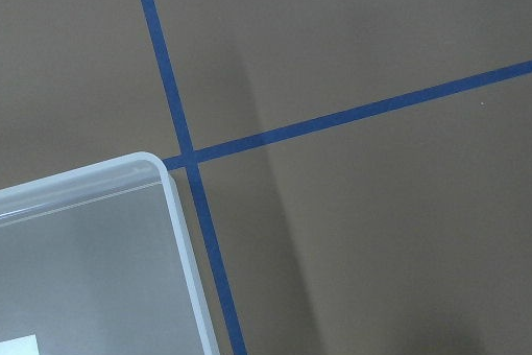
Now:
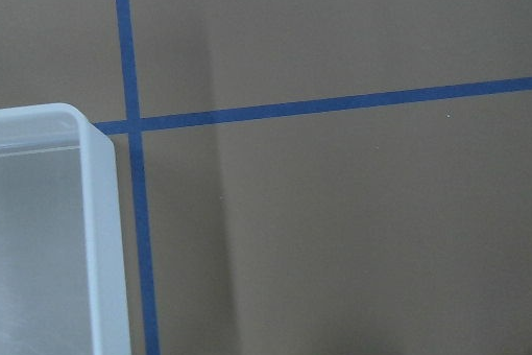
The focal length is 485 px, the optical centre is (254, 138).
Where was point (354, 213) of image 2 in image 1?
[409, 208]
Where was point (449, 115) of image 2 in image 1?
[482, 101]
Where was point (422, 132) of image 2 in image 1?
[460, 121]
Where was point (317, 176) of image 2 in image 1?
[369, 179]
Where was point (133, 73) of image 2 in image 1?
[180, 110]
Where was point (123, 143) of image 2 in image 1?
[182, 177]
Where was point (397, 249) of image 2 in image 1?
[455, 235]
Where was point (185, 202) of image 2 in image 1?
[249, 223]
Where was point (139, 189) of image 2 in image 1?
[205, 218]
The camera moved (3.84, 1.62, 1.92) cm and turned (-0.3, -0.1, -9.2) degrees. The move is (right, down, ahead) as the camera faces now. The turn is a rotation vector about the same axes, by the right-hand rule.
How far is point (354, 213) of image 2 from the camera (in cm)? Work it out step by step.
Match in image 1: (409, 208)
Lens distortion: small
With the camera's turn undone = (409, 208) rotated by (0.3, 0.1, 9.2) degrees = (397, 229)
Disparity in x = 397 − 354 = 43 px
Pixels from centre = 397 − 254 = 143 px
Depth = (focal length × move right − pixels from centre × move ahead) / disparity = (485 × 3.84 − 143 × 1.92) / 43 = (1862.4 − 274.56) / 43 = 1587.84 / 43 = 36.9 cm
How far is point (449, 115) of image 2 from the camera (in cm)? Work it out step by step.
Match in image 1: (482, 101)
Lens distortion: small
With the camera's turn undone = (482, 101) rotated by (0.3, 0.1, 9.2) degrees = (486, 135)
Disparity in x = 486 − 449 = 37 px
Pixels from centre = 486 − 254 = 232 px
Depth = (focal length × move right − pixels from centre × move ahead) / disparity = (485 × 3.84 − 232 × 1.92) / 37 = (1862.4 − 445.44) / 37 = 1416.96 / 37 = 38.3 cm
